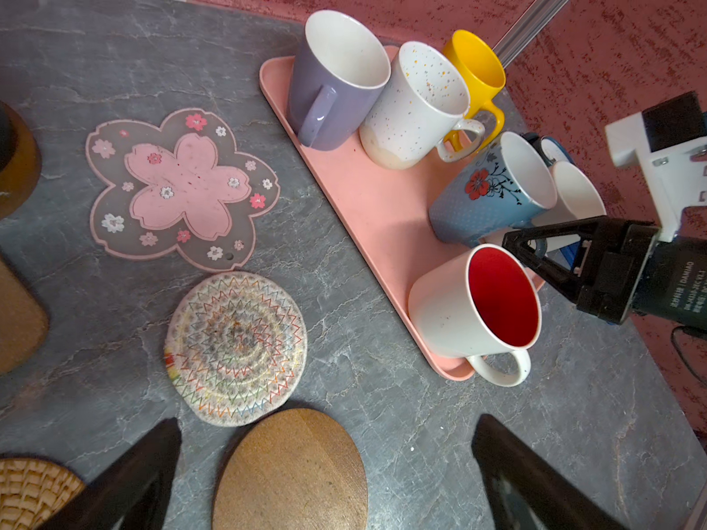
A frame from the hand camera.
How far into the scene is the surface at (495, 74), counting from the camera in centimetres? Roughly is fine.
38 cm
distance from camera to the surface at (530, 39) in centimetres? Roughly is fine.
62 cm
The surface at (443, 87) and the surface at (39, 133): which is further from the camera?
the surface at (443, 87)
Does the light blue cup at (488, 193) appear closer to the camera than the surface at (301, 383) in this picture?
no
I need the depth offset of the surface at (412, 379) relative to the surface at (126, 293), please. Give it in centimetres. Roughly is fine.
9 cm
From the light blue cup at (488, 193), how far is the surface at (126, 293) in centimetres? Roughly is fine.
31 cm
